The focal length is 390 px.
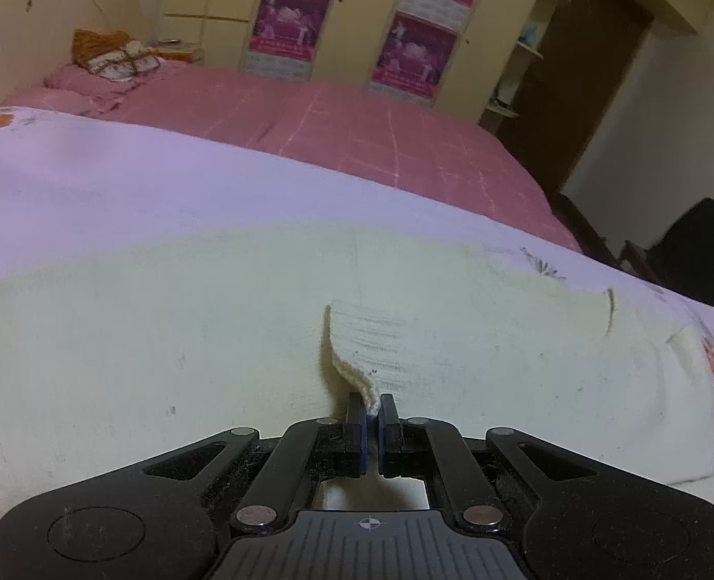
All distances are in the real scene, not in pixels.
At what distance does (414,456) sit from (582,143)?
3.165 meters

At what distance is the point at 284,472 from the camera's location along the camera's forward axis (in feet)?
0.248

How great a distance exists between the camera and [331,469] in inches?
3.93

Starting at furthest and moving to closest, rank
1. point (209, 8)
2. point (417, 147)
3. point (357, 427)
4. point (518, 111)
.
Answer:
point (518, 111) > point (209, 8) > point (417, 147) > point (357, 427)

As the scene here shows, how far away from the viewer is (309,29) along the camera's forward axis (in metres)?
1.763

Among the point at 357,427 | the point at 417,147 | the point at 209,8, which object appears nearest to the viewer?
the point at 357,427

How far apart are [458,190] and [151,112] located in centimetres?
81.1

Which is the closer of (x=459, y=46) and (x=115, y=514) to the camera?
(x=115, y=514)

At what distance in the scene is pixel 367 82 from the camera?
1.971 m

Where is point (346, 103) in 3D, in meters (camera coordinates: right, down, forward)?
(-0.036, -0.601, 1.141)

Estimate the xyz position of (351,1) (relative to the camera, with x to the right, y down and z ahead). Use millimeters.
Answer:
(-43, -1556, 1649)

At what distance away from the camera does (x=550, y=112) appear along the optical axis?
2.343 m

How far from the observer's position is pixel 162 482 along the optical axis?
0.208 feet

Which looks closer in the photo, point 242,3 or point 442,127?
point 442,127

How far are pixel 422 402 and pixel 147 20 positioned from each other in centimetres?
214.9

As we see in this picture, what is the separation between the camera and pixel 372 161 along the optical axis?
81.5cm

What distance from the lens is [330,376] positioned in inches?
6.45

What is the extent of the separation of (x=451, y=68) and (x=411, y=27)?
33.2 cm

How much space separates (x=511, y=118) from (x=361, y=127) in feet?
6.479

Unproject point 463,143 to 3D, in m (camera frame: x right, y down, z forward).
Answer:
(0.337, -0.475, 1.146)

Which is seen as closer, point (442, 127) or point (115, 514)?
point (115, 514)

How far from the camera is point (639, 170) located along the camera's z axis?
2113 millimetres

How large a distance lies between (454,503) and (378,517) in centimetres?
1.5
